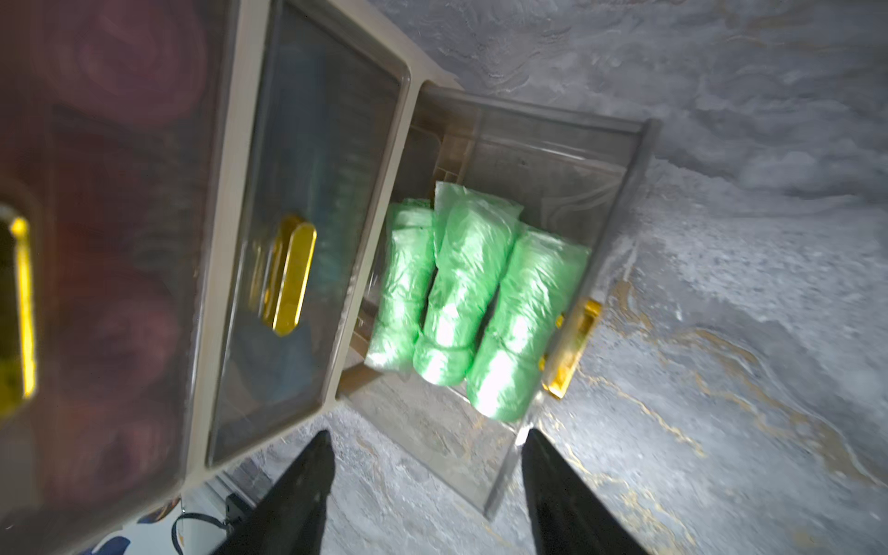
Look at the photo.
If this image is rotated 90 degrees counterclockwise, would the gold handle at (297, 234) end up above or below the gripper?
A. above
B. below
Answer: B.
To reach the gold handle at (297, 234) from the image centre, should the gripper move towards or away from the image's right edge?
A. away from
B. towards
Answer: A.
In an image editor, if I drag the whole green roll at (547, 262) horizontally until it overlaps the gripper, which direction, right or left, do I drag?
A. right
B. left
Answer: B.
